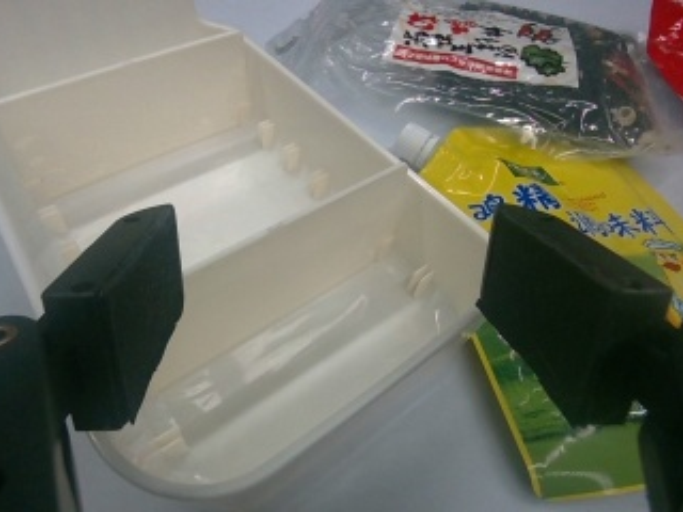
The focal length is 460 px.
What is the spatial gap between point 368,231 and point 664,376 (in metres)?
0.135

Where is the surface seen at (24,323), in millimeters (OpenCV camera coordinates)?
(-51, 11, 70)

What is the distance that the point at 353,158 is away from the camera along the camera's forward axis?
0.712 ft

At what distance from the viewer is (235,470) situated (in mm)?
160

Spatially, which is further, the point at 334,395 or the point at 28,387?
the point at 334,395

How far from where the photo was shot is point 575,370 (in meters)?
0.082

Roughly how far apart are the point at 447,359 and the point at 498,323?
98 millimetres

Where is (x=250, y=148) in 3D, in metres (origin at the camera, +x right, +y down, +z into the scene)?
(-0.053, -0.063, 0.266)

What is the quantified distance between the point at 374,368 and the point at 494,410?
49 millimetres

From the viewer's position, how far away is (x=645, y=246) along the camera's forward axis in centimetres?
23.2

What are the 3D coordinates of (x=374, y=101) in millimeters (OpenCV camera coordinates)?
(22, -104, 313)

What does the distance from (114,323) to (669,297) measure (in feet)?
0.282

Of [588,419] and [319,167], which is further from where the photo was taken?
[319,167]

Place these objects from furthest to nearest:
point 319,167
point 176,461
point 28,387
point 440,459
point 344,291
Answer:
1. point 319,167
2. point 344,291
3. point 440,459
4. point 176,461
5. point 28,387

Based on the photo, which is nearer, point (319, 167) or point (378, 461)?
point (378, 461)

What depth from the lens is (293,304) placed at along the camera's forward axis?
198 millimetres

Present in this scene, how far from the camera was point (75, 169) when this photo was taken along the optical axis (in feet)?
0.724

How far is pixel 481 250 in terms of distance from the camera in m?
0.179

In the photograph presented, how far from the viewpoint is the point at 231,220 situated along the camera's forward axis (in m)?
0.231

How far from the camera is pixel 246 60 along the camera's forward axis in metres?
0.249

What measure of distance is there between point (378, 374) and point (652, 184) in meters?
0.218

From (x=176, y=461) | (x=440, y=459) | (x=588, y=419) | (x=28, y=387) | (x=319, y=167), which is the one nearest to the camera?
(x=28, y=387)

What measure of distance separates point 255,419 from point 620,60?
0.332 metres
